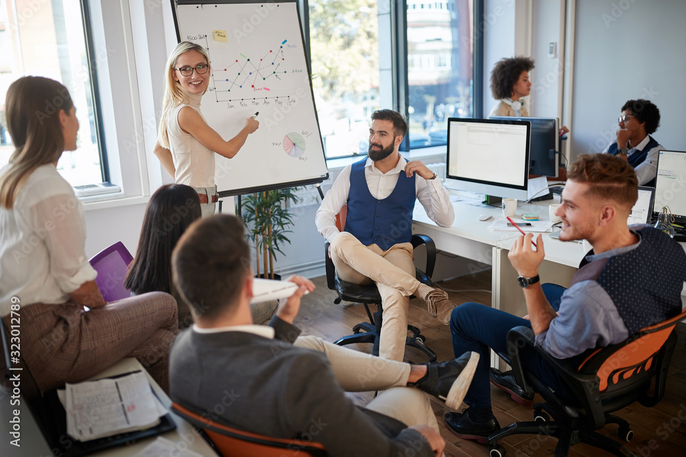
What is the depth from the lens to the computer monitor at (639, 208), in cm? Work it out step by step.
Opposite edges: (645, 186), (638, 223)
True size parallel to the image plane: about 16.0 cm
Size in the image = sqrt((645 - 638)^2 + (223 - 186)^2) = 38 px
Focal length: about 550 px
Distance = focal length * true size / size in the image = 550 * 16.0 / 38 = 231.6 cm
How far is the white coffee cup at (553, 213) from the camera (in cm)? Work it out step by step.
Opposite edges: (554, 203), (555, 223)
True size parallel to the image plane: about 10.1 cm
Size in the image = sqrt((555 - 554)^2 + (223 - 203)^2) = 20 px
Distance = focal length * true size / size in the image = 550 * 10.1 / 20 = 277.8 cm
